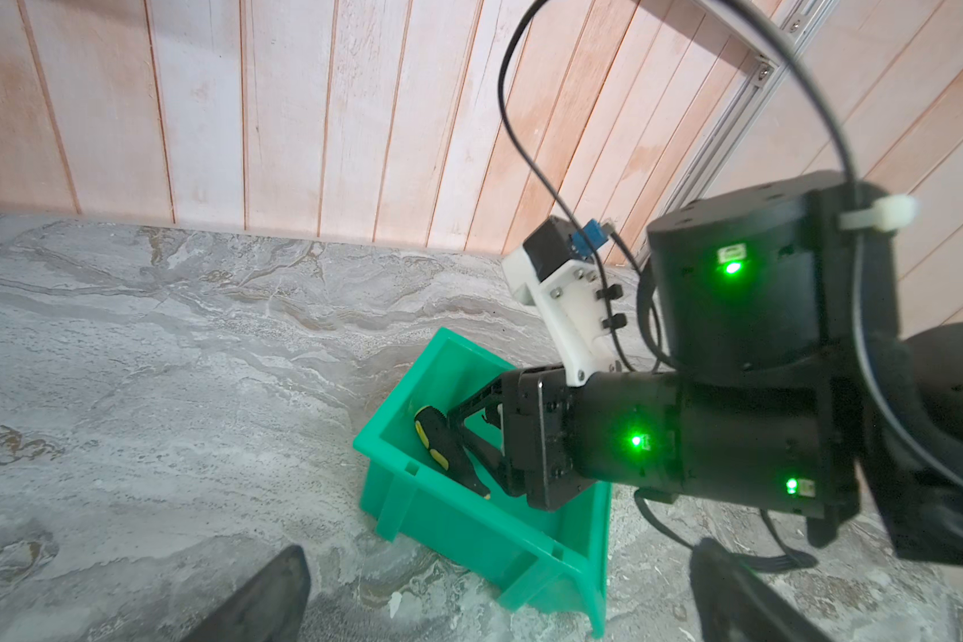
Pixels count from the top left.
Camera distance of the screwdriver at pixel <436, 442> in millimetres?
289 mm.
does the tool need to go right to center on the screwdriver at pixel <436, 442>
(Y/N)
N.
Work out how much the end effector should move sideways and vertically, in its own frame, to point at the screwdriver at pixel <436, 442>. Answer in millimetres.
Left by 46 mm, then down by 105 mm.
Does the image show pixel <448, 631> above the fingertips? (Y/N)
N.
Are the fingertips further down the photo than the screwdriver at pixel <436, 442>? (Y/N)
Y.
